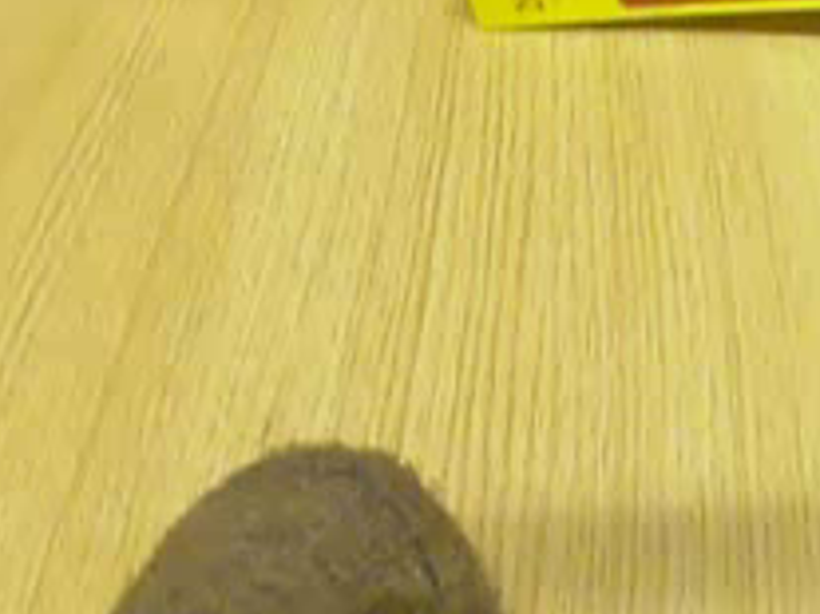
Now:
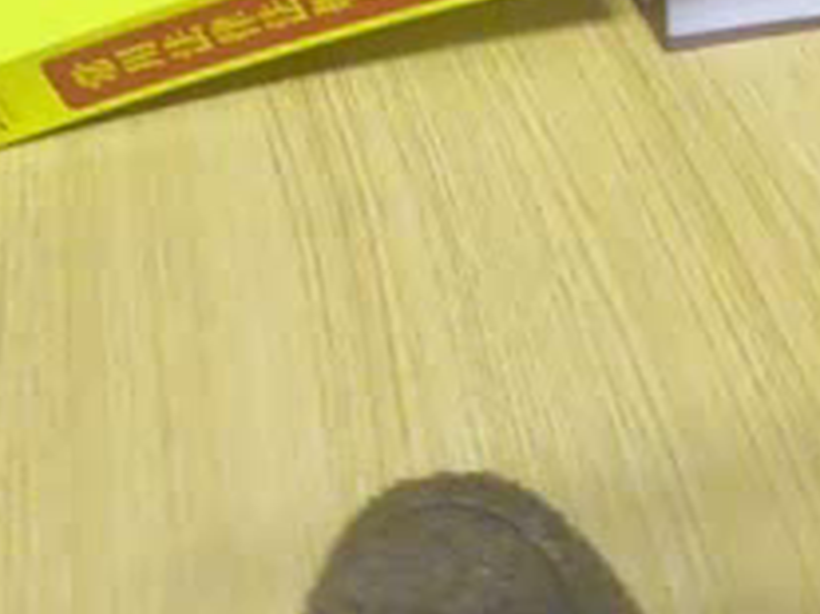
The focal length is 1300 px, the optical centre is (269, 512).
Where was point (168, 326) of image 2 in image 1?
[742, 250]
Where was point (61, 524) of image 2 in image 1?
[600, 439]
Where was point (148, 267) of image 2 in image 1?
[718, 184]
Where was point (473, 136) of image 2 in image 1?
out of view
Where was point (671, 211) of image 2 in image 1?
out of view
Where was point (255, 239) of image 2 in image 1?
out of view
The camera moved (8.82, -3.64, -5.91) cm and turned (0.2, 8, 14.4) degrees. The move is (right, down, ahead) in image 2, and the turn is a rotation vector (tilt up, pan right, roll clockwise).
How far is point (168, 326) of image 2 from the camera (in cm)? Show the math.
In image 1: (742, 250)
Lens distortion: too large to triangulate
Depth by eye: about 40.1 cm
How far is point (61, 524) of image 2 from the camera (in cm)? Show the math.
In image 1: (600, 439)
Lens distortion: too large to triangulate
Depth by eye: about 36.8 cm
